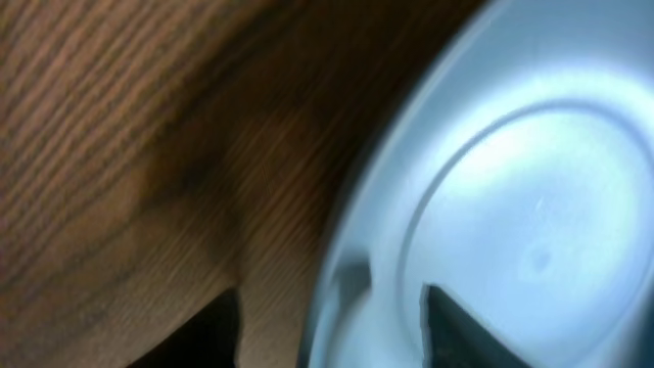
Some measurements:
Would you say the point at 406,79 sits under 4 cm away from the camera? No
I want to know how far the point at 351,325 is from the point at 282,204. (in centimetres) 4.3
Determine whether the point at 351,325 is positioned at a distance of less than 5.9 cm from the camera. No
